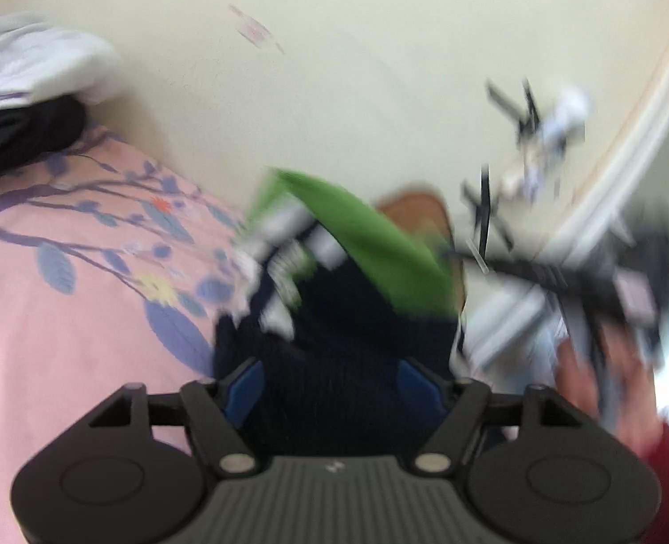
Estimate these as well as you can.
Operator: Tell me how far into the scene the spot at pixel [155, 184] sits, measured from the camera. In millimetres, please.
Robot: ~320 millimetres.
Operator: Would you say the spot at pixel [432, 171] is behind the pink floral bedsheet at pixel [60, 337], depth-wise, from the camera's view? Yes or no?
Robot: Yes.
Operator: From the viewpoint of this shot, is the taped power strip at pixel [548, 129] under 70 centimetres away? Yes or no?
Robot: Yes.
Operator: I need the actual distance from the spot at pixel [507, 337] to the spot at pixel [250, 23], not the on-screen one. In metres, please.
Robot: ~0.809 metres.
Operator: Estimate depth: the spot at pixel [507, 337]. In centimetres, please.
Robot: ~72.5 centimetres.
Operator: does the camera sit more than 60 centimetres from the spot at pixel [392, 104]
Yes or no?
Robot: No.
